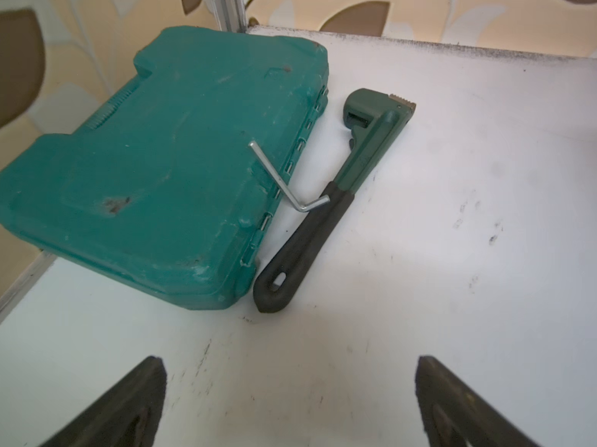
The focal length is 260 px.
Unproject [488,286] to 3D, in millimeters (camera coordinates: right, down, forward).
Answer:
(127, 39, 175)

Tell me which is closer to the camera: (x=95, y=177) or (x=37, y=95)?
(x=95, y=177)

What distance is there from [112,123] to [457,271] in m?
0.272

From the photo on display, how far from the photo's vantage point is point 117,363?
0.523ft

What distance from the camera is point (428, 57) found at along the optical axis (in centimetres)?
32.2

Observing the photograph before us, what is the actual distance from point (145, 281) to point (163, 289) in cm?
1.0

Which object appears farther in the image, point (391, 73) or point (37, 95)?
point (391, 73)

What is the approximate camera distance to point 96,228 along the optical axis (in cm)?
14.5

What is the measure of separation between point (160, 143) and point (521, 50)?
17.73 inches

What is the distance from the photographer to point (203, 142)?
175 millimetres

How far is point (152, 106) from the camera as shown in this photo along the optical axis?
198mm

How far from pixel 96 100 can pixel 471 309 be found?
0.378m

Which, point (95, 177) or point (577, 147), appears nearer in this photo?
point (95, 177)

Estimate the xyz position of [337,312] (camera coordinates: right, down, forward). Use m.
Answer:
(0.025, 0.055, 0.169)

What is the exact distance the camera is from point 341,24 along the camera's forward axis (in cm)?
38.5

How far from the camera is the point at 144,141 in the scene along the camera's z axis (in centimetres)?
17.8

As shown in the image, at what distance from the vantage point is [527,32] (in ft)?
1.085

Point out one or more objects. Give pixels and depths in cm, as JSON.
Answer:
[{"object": "pipe wrench", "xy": [361, 155], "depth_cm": 22.0}, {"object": "dark green tool case", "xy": [161, 175], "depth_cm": 16.1}, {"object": "Allen key", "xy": [277, 178], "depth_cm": 17.3}]
